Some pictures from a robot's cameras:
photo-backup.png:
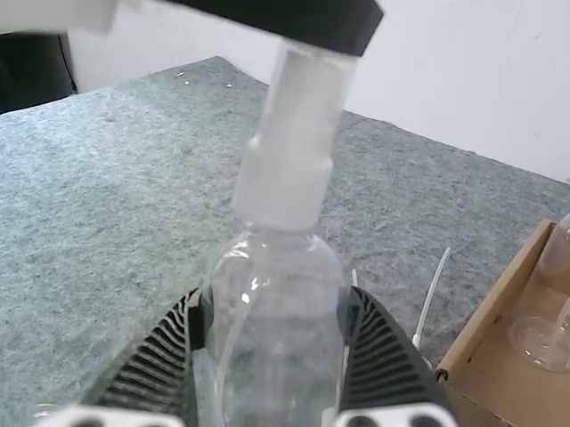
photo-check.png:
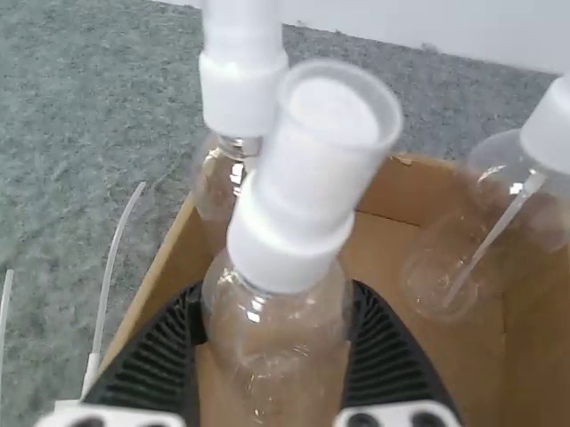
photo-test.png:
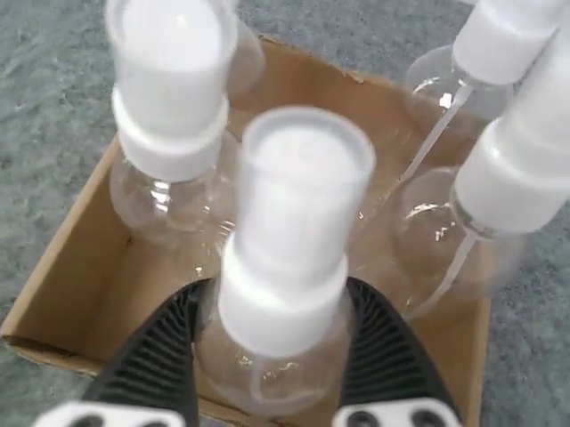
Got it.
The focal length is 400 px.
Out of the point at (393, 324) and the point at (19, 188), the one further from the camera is the point at (19, 188).
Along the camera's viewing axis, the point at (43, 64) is 10.5 in out.
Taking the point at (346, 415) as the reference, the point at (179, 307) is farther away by 1.3 in.
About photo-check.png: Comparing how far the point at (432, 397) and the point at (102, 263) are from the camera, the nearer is the point at (432, 397).
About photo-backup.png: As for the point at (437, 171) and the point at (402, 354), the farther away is the point at (437, 171).
